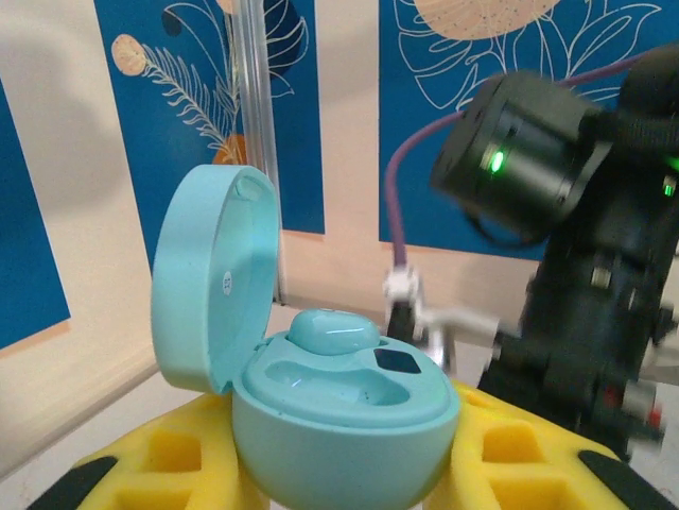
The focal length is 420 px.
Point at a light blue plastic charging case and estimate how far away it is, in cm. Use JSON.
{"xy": [345, 413], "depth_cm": 5.6}
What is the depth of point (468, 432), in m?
0.065
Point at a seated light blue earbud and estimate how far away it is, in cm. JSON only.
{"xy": [324, 332], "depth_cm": 8.1}
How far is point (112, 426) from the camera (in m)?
0.518
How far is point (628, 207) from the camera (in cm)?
19.3
